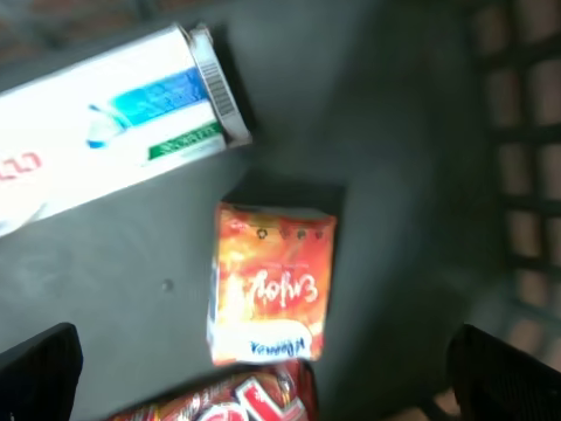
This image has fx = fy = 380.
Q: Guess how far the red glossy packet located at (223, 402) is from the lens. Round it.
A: 8 in
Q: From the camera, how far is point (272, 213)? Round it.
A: 7 in
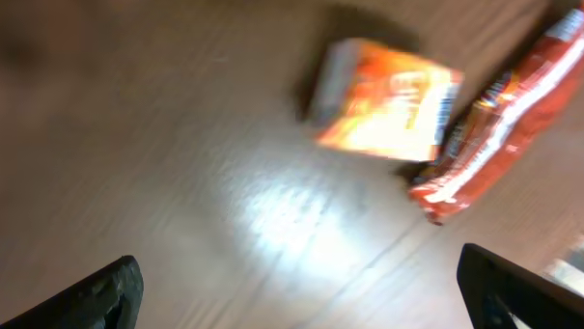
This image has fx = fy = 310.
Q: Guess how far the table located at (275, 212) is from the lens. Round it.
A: 8 in
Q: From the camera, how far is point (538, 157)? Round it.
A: 11 in
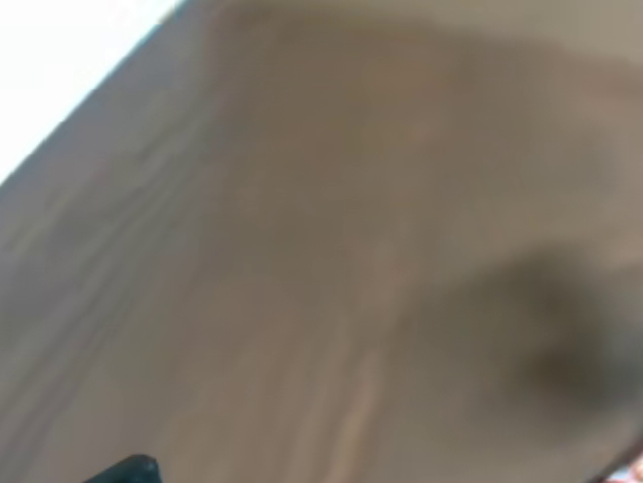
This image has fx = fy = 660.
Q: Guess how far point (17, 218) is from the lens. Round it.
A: 22 in
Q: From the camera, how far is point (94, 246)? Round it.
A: 22 in
